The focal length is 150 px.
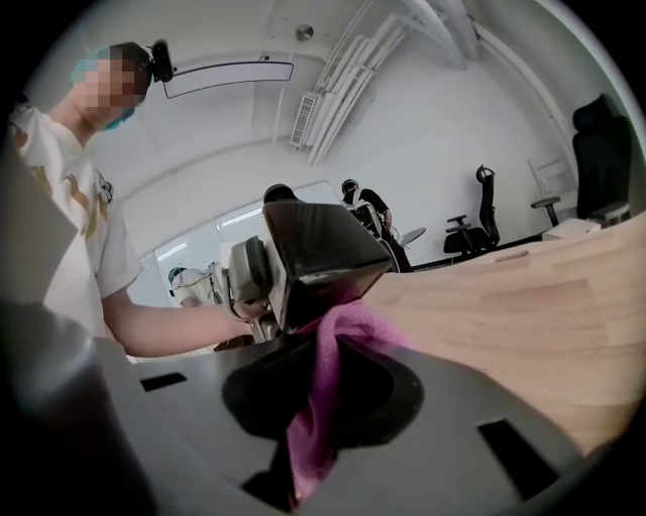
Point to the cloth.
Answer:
(326,379)

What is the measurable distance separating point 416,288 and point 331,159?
119.81 inches

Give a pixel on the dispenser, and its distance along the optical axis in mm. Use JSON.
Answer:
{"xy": [317, 256], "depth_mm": 74}

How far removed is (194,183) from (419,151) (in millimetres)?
3289

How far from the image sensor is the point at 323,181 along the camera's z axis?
2.73 meters

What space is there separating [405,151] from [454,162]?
2.156 feet

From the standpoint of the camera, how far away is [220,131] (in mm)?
1598

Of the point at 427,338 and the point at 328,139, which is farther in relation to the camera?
the point at 328,139

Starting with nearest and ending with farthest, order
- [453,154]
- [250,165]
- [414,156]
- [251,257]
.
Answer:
[251,257]
[453,154]
[414,156]
[250,165]

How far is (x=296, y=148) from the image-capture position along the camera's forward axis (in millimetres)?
2593

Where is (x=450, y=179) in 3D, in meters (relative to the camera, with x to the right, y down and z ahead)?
(1.449, -0.918, 1.372)

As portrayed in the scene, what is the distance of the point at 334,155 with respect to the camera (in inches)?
102.82

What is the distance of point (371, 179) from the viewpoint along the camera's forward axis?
2.25 m

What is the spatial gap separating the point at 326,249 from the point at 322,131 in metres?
2.72

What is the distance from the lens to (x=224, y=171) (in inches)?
80.59

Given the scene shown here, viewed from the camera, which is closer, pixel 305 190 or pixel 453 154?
pixel 453 154

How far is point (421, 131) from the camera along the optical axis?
134.3cm

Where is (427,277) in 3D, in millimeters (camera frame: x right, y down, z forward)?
(380, 73, 511)

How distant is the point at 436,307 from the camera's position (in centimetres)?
33.1
